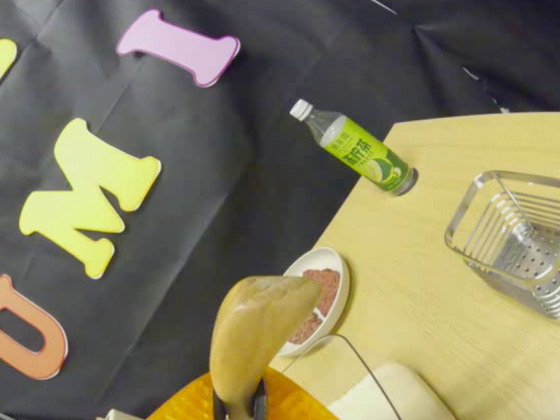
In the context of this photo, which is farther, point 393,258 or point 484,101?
point 484,101

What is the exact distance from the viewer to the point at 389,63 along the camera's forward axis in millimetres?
742

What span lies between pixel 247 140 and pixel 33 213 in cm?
57.3

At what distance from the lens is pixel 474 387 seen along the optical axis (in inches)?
8.26

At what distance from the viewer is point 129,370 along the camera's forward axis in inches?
26.93

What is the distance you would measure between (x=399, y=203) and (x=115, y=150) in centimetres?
62.8

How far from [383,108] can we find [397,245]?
0.479 meters

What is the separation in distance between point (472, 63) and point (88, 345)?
139.1 cm

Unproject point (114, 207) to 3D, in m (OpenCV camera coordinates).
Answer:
(-0.387, -0.013, 0.696)

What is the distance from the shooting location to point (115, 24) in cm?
62.7

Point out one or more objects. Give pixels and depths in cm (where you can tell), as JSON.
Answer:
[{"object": "glass bowl", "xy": [360, 399]}, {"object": "wooden spoon", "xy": [257, 326], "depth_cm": 9.0}, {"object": "green bottle", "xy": [363, 156], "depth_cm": 46.0}, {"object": "wire chopstick holder", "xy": [529, 241]}]

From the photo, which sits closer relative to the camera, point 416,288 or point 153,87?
point 416,288

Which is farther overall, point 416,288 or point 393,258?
point 393,258

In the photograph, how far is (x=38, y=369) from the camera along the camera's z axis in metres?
0.619

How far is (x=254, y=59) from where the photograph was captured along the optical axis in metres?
0.702

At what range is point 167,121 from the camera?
2.289ft

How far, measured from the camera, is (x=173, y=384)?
71.0 cm

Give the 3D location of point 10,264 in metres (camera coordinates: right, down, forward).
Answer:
(-0.704, 0.144, 0.627)
